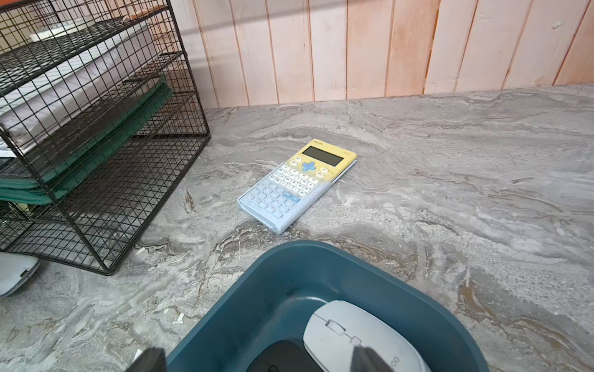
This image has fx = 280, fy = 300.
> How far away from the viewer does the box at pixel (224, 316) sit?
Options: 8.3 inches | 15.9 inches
8.3 inches
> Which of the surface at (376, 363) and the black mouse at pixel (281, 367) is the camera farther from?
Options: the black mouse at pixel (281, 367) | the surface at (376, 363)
the black mouse at pixel (281, 367)
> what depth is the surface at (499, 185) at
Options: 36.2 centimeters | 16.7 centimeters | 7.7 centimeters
36.2 centimeters
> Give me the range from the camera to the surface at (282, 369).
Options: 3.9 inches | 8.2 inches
8.2 inches
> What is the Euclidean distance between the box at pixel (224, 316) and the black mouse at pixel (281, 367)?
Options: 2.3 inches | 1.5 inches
2.3 inches
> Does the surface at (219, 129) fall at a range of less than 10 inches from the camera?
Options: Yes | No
No
